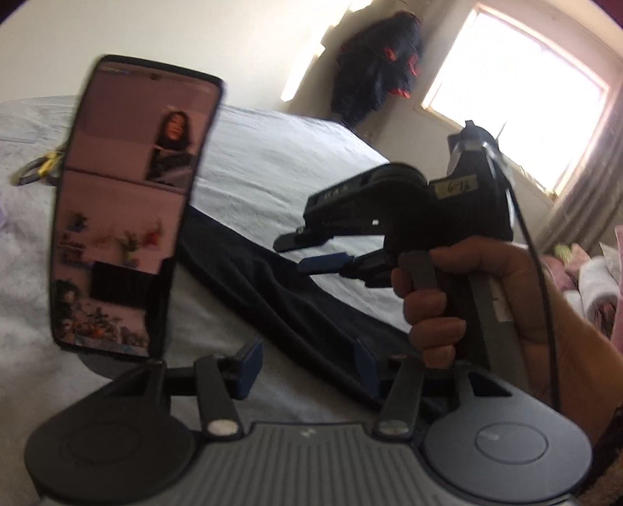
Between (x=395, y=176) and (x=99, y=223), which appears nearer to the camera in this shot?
(x=99, y=223)

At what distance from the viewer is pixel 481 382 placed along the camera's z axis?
77mm

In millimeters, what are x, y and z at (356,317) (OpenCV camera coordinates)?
(52, 47, 314)

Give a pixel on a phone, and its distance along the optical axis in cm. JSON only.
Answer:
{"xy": [129, 206], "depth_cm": 11.9}

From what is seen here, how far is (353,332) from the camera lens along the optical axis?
29.0 cm

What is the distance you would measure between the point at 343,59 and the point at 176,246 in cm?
235.8

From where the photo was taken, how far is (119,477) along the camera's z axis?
3.8cm

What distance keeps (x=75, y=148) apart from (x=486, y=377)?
193mm

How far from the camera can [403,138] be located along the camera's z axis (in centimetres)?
222.6

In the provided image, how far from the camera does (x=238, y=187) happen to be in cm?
43.7

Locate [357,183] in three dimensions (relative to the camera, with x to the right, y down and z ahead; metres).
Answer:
(0.030, -0.056, 0.171)

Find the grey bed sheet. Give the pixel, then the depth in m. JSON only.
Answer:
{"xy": [279, 156], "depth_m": 0.662}

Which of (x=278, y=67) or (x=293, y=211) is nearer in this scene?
(x=293, y=211)

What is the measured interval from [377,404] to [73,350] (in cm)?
23.0

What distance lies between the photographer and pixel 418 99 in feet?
6.644

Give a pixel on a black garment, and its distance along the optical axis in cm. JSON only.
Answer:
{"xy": [271, 287], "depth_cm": 28.1}

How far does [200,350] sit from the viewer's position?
0.680ft

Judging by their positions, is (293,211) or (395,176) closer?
(395,176)

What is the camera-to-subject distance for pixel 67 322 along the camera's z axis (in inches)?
4.75
